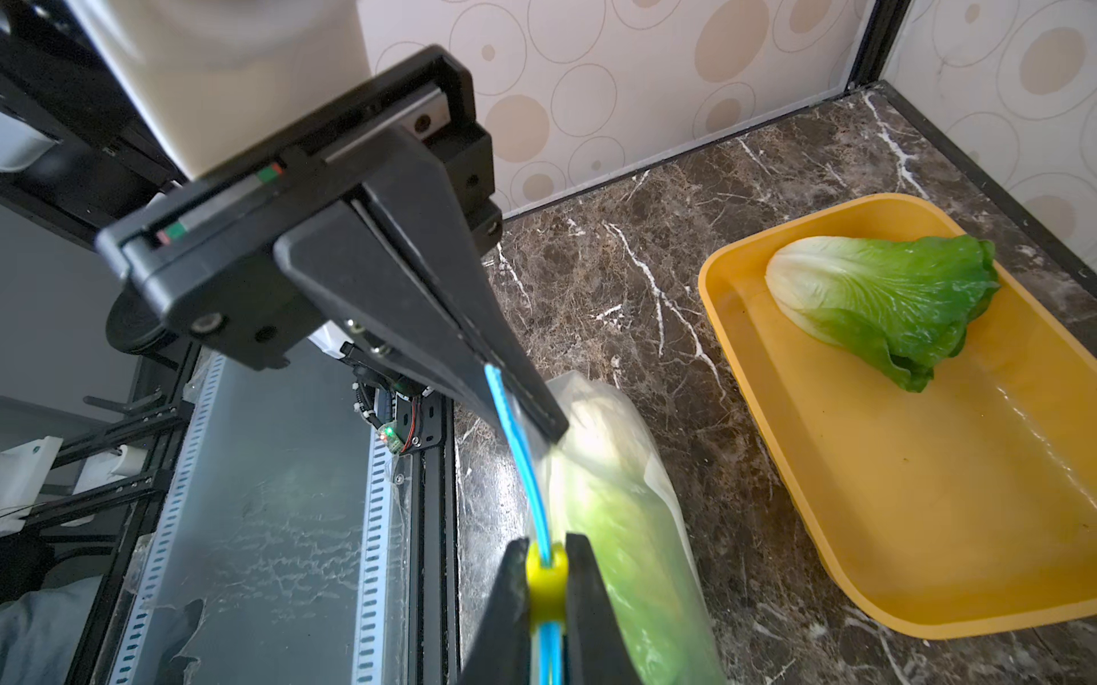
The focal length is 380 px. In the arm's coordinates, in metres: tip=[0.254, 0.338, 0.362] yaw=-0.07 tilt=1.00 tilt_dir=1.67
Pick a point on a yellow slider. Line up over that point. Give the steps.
Yellow slider: at (547, 584)
Where the gripper would land: (548, 558)
Offset right in the picture ≈ 0.004 m
Offset up in the picture ≈ -0.005 m
Picture right, in the arm's axes = (cos(yaw), sin(yaw)) = (cos(-0.07), sin(-0.07)) = (0.998, -0.070)
Picture up, in the arm's axes = (-sin(yaw), cos(yaw)) = (0.070, 0.998)
Move = offset right × picture right + offset up × picture up = 0.004 × (0.998, -0.070) + (-0.005) × (0.070, 0.998) = (0.004, -0.005) m
Target = tip + move = (0.254, 0.338) + (0.004, -0.005) = (0.258, 0.333) m
Distance to move = √(0.004² + (-0.005)²) = 0.006 m
Lined up to begin with (within 0.02 m)? 0.006 < 0.02, so yes
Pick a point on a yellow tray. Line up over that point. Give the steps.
Yellow tray: at (951, 534)
Where the gripper would land: (548, 558)
Offset right in the picture ≈ 0.271 m
Offset up in the picture ≈ 0.027 m
Picture right, in the arm's axes = (cos(yaw), sin(yaw)) = (cos(-0.07), sin(-0.07)) = (0.998, -0.070)
Picture up, in the arm's axes = (-sin(yaw), cos(yaw)) = (0.070, 0.998)
Move = offset right × picture right + offset up × picture up = 0.271 × (0.998, -0.070) + 0.027 × (0.070, 0.998) = (0.272, 0.008) m
Target = tip + move = (0.254, 0.338) + (0.272, 0.008) = (0.526, 0.346) m
Distance to move = √(0.272² + 0.008²) = 0.272 m
Lined up to begin with (within 0.02 m)? 0.272 ≥ 0.02, so no
